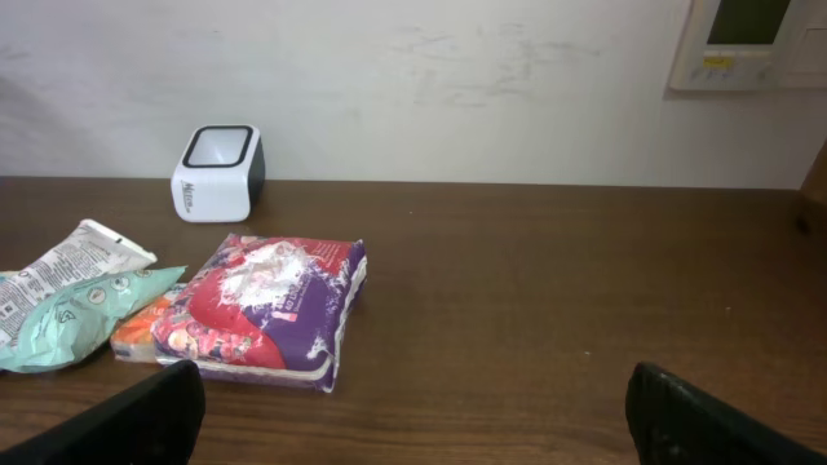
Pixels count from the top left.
Suppose the image were accidentally flipped top-to-bottom. On which side of centre would the mint pouch then be, left or right?
(A) right
(B) left
=> (B) left
Pulling a string tight with the red-and-purple pack as the anchor and the mint pouch as the far end, which way does it stretch in the image, left or right?
(A) left
(B) right
=> (A) left
In the camera's view, which direction should the gripper travel to reach the red-and-purple pack, left or right?
(A) left
(B) right
=> (A) left
